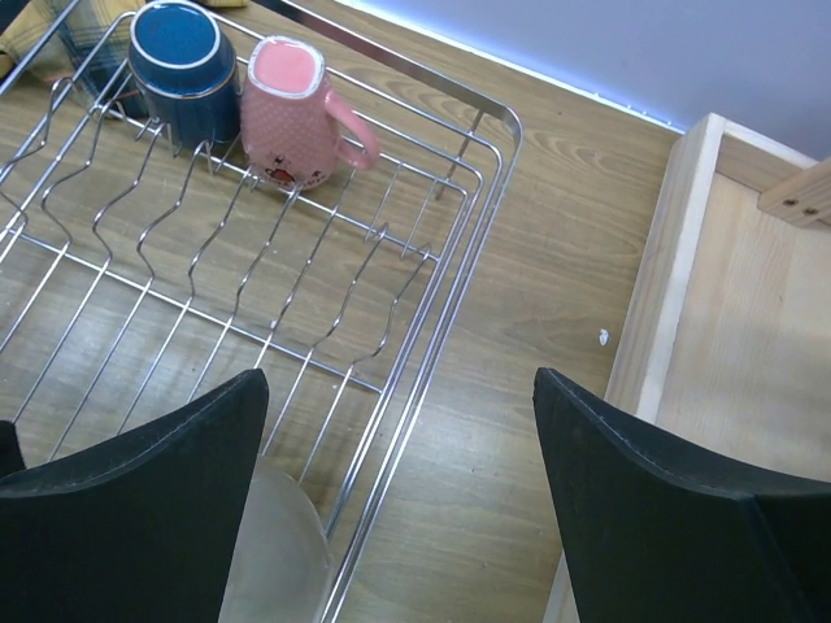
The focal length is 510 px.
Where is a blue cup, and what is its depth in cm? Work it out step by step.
Pixel: (179, 57)
Edges: (136, 80), (235, 65)
Span in pixels = sqrt((235 - 136)**2 + (80 - 65)**2) = 100 px
True span ~ 6.0 cm
Depth = focal length * true span / span in pixels = 510 * 6.0 / 100 = 30.6 cm
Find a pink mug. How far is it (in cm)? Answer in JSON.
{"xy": [292, 110], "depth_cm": 30.6}
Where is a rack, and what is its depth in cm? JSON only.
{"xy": [162, 273], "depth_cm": 37.7}
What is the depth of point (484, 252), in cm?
42.6
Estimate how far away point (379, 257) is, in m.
0.409
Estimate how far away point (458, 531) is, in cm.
37.3
